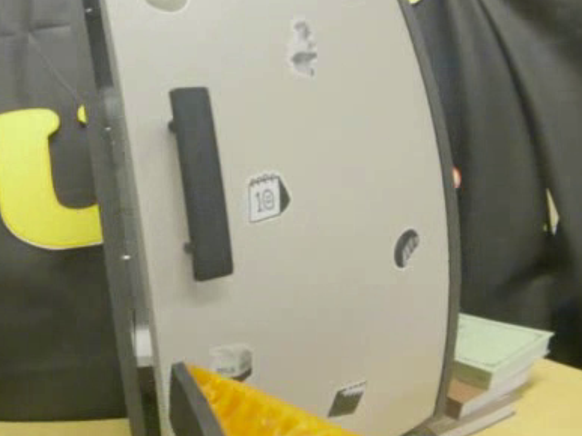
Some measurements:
77 cm — is point (x=475, y=172) closer than that to the camera? Return a boolean.

false

How far would I have to move to get from point (x=33, y=143) to point (x=481, y=199) in a straight line in cm? Roughly is fine. Just the number.

121

Tell me: point (x=80, y=435) or point (x=84, y=51), which is nearer the camera?

point (x=84, y=51)

